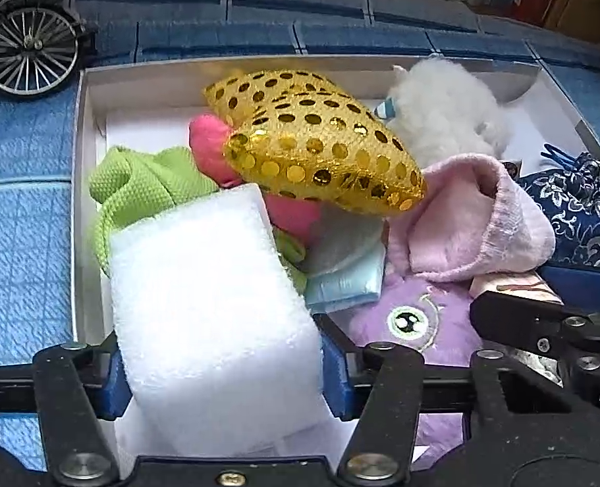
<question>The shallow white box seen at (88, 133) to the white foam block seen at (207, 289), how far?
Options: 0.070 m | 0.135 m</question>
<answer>0.135 m</answer>
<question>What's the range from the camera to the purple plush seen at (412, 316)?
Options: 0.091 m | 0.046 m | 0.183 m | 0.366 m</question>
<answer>0.183 m</answer>
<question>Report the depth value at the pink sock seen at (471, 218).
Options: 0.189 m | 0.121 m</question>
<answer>0.189 m</answer>
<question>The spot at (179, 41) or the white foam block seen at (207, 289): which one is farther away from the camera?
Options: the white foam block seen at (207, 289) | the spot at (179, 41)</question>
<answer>the spot at (179, 41)</answer>
